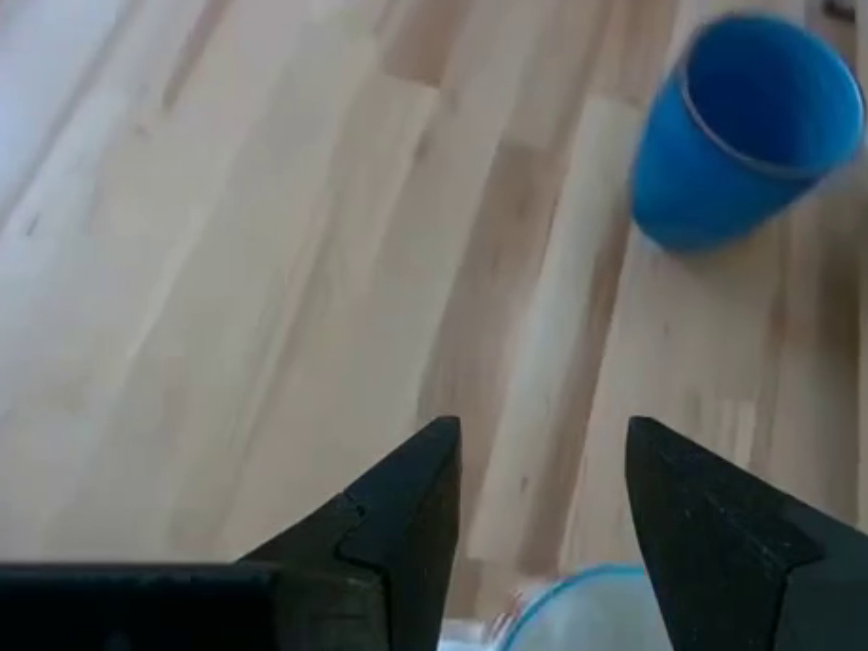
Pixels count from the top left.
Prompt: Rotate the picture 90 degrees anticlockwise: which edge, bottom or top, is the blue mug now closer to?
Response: top

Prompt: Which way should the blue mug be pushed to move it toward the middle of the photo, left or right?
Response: left

